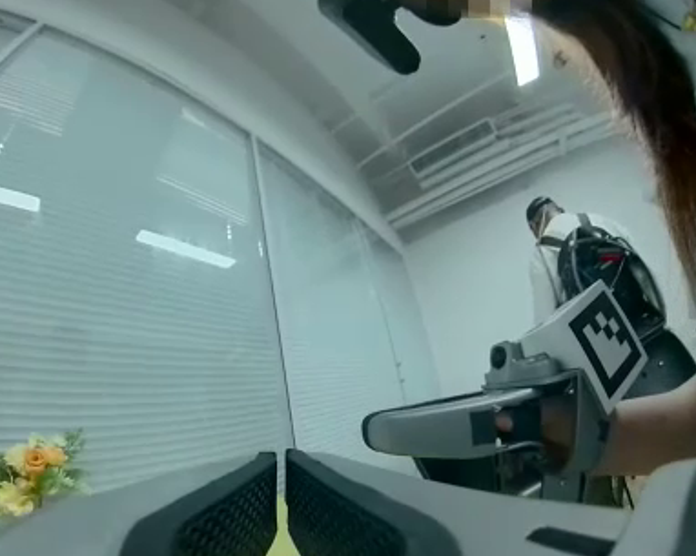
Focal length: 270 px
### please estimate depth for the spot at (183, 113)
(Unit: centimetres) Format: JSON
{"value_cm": 91.2}

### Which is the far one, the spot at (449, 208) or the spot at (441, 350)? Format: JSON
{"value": "spot at (449, 208)"}

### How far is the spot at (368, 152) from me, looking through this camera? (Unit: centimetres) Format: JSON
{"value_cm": 289.6}

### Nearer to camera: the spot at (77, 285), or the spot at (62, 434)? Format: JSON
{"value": "spot at (62, 434)"}

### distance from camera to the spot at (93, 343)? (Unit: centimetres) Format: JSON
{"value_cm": 38.8}

